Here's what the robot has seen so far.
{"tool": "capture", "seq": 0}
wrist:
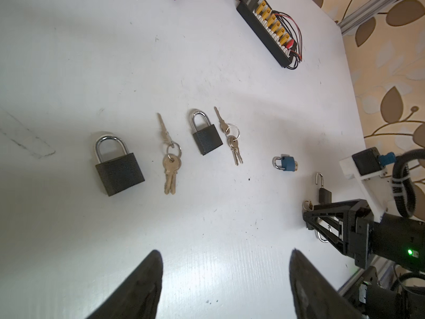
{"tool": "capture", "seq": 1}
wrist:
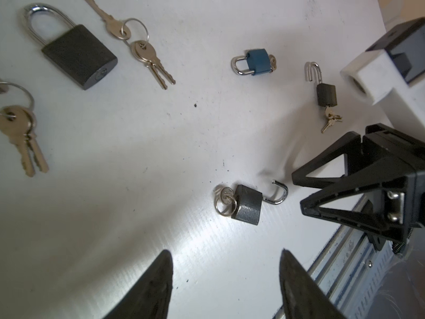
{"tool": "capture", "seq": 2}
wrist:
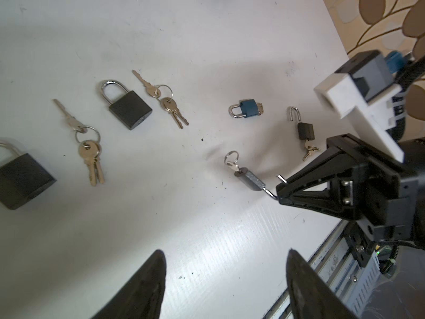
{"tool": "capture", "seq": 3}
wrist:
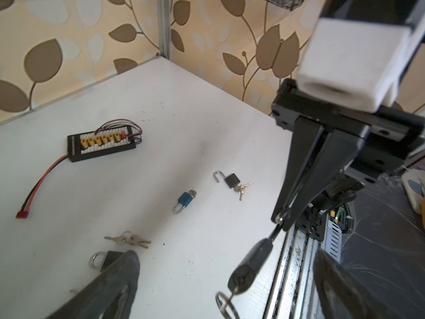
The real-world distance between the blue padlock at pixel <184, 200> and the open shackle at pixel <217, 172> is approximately 12 centimeters.
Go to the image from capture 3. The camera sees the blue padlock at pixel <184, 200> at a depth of 41 centimeters.
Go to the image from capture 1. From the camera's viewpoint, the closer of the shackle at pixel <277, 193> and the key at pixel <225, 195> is the key.
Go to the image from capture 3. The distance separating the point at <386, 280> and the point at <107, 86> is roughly 91 centimeters.
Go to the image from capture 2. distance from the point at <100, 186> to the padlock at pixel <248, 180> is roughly 15 centimeters
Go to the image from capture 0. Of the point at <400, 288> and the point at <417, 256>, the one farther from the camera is the point at <400, 288>.
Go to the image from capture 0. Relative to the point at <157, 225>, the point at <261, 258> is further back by 6 centimeters.
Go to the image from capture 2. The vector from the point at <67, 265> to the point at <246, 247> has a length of 18 centimeters.
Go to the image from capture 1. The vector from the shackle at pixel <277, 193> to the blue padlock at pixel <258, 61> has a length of 14 centimeters.
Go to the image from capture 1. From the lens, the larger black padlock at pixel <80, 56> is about 13 centimeters away.
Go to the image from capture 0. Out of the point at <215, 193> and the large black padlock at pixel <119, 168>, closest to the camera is the large black padlock at pixel <119, 168>.
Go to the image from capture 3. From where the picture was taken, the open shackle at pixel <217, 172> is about 48 centimeters away.
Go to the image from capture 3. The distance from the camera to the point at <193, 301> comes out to 32 centimeters.
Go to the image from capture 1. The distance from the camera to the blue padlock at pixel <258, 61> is 20 centimeters.
